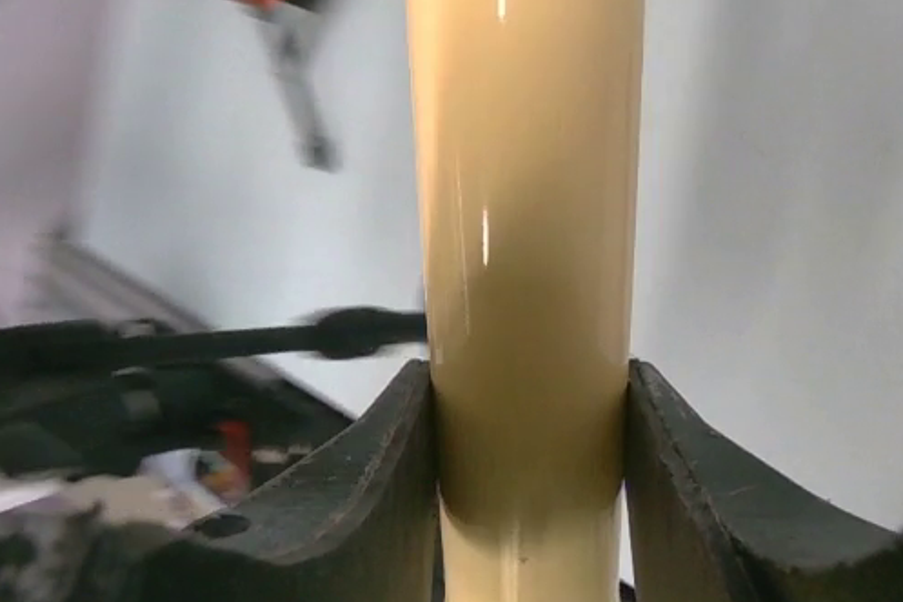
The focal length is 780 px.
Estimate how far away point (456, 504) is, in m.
0.130
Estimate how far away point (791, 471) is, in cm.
38.8
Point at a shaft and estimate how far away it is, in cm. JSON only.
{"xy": [525, 168], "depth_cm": 10.3}
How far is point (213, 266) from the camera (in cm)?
64.3
